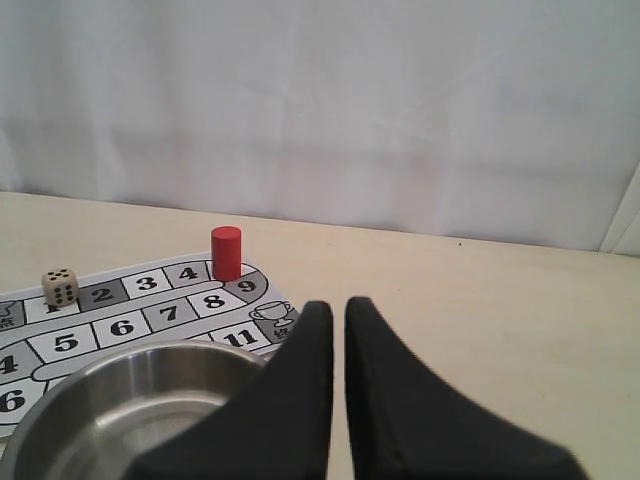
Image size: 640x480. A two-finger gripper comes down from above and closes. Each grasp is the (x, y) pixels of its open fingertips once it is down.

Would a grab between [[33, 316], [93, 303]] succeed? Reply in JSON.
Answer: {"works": false, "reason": "misses"}

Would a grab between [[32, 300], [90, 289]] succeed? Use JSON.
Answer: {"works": true}

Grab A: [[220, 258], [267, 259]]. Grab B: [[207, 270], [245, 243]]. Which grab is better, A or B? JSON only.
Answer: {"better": "B", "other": "finger_hits_object"}

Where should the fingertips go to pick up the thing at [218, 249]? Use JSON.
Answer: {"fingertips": [[202, 256], [249, 255]]}

